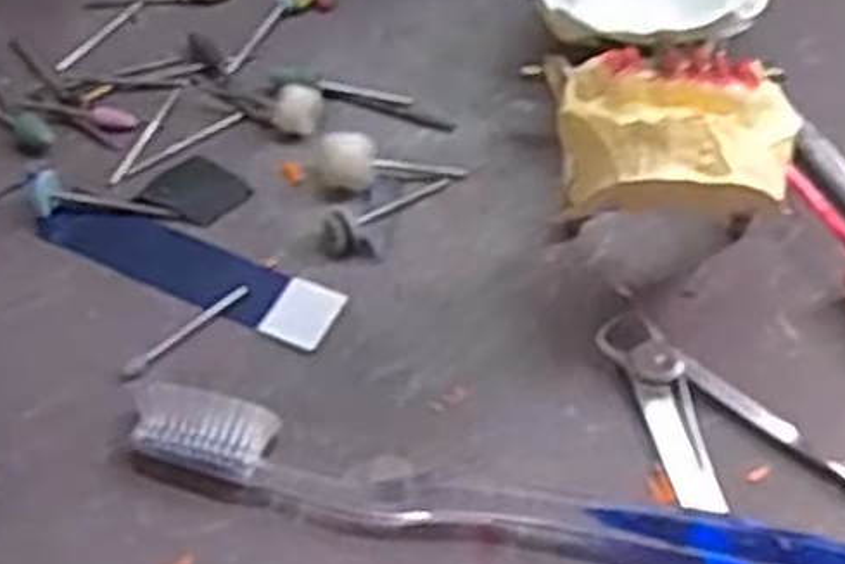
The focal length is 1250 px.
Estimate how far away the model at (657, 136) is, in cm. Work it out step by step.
Opposite edges: (555, 128), (799, 128)
Physical span ≈ 6.1 cm
Apparent span = 799 - 555 = 244 px
Distance from the camera = focal length · physical span / apparent span = 1250 · 6.1 / 244 = 31.2 cm
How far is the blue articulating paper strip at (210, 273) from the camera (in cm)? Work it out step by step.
Opposite edges: (50, 216), (332, 327)
Physical span ≈ 9.2 cm
Apparent span = √((332 - 50)² + (327 - 216)²) = 303 px
Distance from the camera = focal length · physical span / apparent span = 1250 · 9.2 / 303 = 38.0 cm
